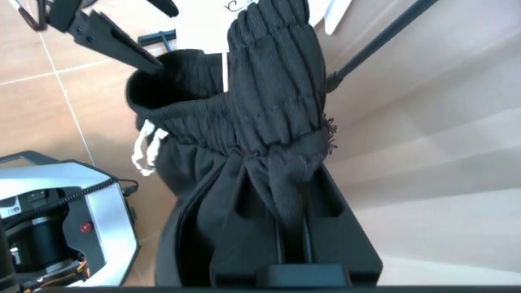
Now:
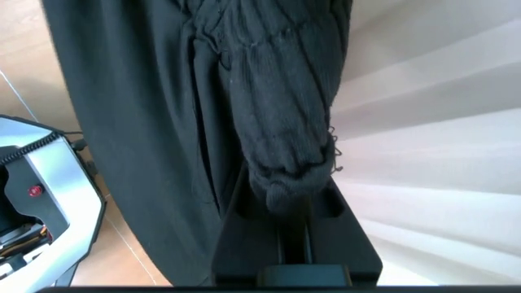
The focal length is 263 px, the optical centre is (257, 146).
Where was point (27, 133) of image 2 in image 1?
[90, 177]
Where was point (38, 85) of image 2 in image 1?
[103, 139]
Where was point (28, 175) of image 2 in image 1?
[83, 213]
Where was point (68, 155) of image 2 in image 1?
[118, 199]
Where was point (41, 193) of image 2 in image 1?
[91, 230]
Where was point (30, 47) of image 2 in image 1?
[105, 110]
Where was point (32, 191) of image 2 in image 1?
[84, 227]
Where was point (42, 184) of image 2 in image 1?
[93, 222]
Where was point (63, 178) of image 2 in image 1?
[110, 219]
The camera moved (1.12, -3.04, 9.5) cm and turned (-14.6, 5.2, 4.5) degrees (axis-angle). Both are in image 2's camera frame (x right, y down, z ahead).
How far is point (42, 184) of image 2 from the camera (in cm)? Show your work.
Same point in image 1: (93, 222)
Lens distortion: small
Corrected for the turn = (93, 222) rotated by (14.6, -5.2, -4.5) degrees = (71, 169)
Shift in x = 71 - 42 = 29 px
Pixels from centre = 71 - 257 = -186 px
Depth = (focal length * move right - pixels from centre * move ahead) / shift = (263 * 1.12 - (-186) * 9.5) / 29 = (294.56 - (-1767)) / 29 = 2061.56 / 29 = 71.1 cm
